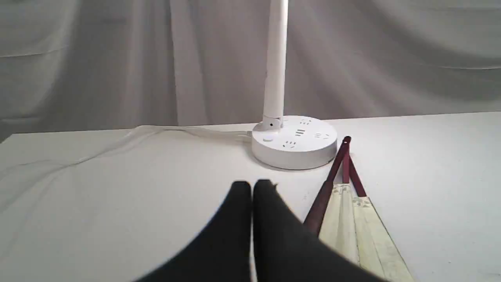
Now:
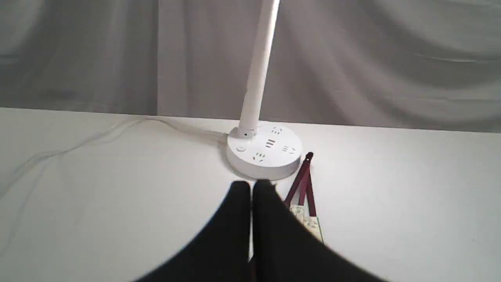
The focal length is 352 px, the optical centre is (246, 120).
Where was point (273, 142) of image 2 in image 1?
[303, 131]
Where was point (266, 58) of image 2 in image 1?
[283, 32]
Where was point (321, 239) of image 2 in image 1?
[378, 217]
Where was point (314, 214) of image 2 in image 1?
[363, 194]
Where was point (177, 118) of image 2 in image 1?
[196, 127]
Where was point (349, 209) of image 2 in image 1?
[405, 187]
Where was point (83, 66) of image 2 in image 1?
[105, 116]
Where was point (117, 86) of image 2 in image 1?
hidden
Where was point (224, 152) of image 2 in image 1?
[250, 149]
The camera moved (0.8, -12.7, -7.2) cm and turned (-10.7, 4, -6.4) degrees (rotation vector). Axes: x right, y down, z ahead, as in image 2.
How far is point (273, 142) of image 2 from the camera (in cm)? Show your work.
In image 1: (303, 131)
Lens distortion: small
Without the rotation = (303, 131) rotated by (10.7, -4, 6.4) degrees = (281, 70)
Parallax in y = 70 - 142 = -72 px
Pixels from centre = 70 - 120 = -50 px
Depth = (focal length * move down - pixels from centre * move ahead) / parallax = (352 * (-12.7) - (-50) * (-7.2)) / (-72) = (-4470.4 - 360) / (-72) = -4830.4 / (-72) = 67.1 cm
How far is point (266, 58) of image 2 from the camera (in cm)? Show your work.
In image 1: (283, 32)
Lens distortion: small
Without the rotation = (283, 32) rotated by (10.7, -4, 6.4) degrees = (274, -38)
Parallax in y = -38 - 58 = -96 px
Pixels from centre = -38 - 120 = -158 px
Depth = (focal length * move down - pixels from centre * move ahead) / parallax = (352 * (-12.7) - (-158) * (-7.2)) / (-96) = (-4470.4 - 1137.6) / (-96) = -5608 / (-96) = 58.4 cm
